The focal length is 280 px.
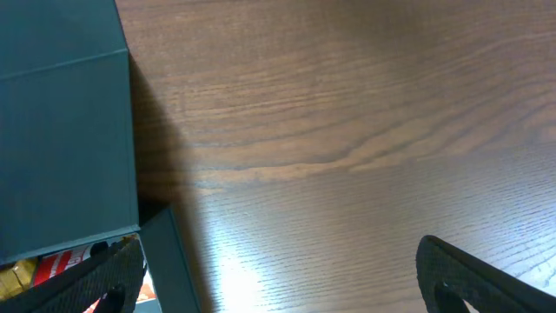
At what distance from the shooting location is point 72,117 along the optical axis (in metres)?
0.27

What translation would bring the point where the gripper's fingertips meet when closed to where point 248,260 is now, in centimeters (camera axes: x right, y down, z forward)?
(-3.1, 8.3, 22.1)

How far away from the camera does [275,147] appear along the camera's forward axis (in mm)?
308

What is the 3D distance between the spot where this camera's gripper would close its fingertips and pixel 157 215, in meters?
0.21

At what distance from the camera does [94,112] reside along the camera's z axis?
269 millimetres

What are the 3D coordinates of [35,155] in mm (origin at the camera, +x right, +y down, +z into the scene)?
(-216, 0, 251)

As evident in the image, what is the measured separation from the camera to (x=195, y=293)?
1.026ft

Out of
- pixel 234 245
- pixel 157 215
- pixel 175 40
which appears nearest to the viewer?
pixel 157 215

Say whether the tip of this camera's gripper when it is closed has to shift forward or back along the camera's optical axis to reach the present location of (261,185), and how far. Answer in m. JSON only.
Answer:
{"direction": "forward", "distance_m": 0.216}

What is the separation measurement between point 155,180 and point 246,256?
0.426 feet

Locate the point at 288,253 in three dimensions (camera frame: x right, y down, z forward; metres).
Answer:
(0.015, 0.111, 0.319)

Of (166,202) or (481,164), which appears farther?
(481,164)

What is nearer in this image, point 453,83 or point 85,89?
point 85,89

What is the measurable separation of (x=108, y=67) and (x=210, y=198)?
172mm

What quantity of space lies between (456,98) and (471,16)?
0.09 m

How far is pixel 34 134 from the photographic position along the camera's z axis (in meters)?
0.26

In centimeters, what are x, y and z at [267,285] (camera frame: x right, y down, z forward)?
(-1.0, 14.8, 32.0)

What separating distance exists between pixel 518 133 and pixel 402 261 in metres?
0.20

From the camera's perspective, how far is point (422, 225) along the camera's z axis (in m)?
0.33

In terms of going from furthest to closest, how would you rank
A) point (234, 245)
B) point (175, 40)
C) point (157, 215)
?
point (234, 245) > point (175, 40) > point (157, 215)

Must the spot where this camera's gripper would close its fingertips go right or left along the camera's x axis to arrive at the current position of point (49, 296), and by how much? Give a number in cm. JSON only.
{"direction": "left", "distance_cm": 4.9}

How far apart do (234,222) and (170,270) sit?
0.08 meters

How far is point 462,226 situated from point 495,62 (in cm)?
19.3

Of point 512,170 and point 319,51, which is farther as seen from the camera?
point 512,170

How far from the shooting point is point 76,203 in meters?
0.23

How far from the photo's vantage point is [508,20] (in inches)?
12.40

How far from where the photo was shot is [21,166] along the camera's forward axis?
0.25m
